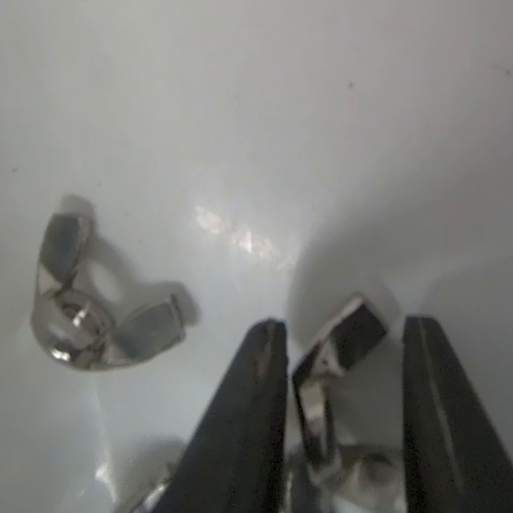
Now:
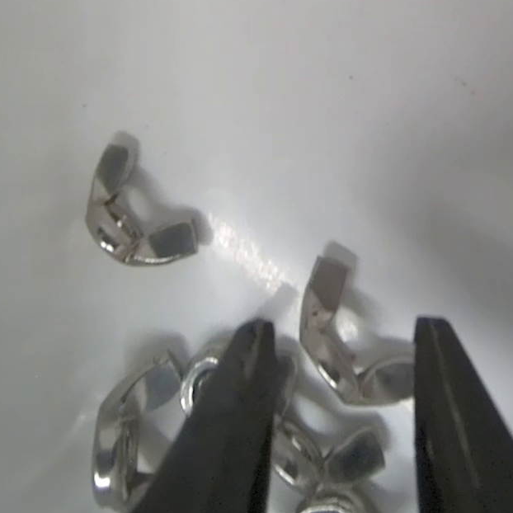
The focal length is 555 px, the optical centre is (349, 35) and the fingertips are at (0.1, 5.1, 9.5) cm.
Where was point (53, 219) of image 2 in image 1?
out of view
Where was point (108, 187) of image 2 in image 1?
[56, 273]
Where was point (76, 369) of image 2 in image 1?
[53, 503]
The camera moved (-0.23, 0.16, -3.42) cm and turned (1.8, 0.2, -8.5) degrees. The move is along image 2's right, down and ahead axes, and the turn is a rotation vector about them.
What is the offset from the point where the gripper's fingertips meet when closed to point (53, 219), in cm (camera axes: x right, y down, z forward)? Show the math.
In image 1: out of view, so can't triangulate
Estimated depth: about 13.7 cm
Right of the camera: about -7.3 cm
Down from the camera: about 4.2 cm
Offset = (right, down, depth) - fingertips = (-7.3, 4.2, 13.7) - (0.1, 5.1, 9.5) = (-7.4, -0.9, 4.2) cm
Would closing now pinch that exact spot? no
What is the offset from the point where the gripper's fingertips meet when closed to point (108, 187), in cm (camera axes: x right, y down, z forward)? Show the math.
In image 1: (56, 273)
Lens distortion: small
With the camera's turn undone = (56, 273) rotated by (-1.8, -0.2, 8.5) degrees = (16, 247)
Disparity in x = 16 - 108 = -92 px
Pixels from centre = 16 - 349 = -333 px
Depth = (focal length * move right - pixels from centre * move ahead) / disparity = (555 * (-0.23) - (-333) * (-3.42)) / (-92) = (-127.65 - 1138.86) / (-92) = -1266.51 / (-92) = 13.8 cm
Right of the camera: about -6.0 cm
Down from the camera: about 3.5 cm
Offset = (right, down, depth) - fingertips = (-6.0, 3.5, 13.8) - (0.1, 5.1, 9.5) = (-6.1, -1.6, 4.3) cm
Would closing now pinch that exact spot? no
